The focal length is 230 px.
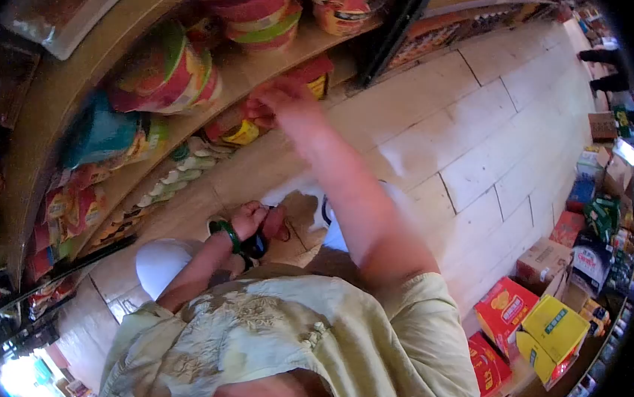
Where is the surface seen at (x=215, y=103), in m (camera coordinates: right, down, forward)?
(-0.185, -0.176, 0.370)

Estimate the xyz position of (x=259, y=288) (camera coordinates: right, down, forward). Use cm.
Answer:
(-7.4, 11.8, 27.7)

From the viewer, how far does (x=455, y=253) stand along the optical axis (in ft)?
2.773

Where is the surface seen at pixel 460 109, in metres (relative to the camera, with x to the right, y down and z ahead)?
(0.594, -0.355, 0.752)

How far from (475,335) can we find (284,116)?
4.543ft

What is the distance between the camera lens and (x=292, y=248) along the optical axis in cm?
80.6

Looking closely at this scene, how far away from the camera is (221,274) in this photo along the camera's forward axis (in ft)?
1.196

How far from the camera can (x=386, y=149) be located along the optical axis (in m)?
0.779

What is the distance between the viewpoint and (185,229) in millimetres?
807

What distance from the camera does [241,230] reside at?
1.432ft

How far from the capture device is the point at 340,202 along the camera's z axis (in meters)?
0.270

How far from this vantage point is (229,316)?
8.61 inches

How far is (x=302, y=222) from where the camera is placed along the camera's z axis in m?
0.798
